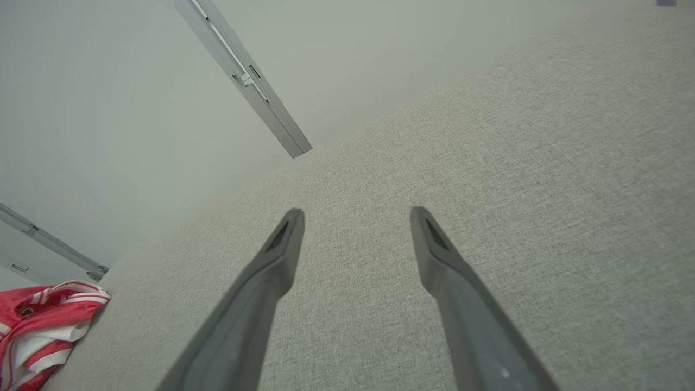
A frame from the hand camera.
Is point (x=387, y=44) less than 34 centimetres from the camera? No.
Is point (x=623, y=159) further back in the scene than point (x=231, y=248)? No.
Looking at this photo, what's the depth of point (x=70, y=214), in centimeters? Approximately 89.7 centimetres.
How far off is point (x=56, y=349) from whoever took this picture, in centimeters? Approximately 35.1 centimetres.
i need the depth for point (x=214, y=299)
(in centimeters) Approximately 27.6 centimetres.
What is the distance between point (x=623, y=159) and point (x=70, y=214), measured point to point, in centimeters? Approximately 136.2 centimetres.
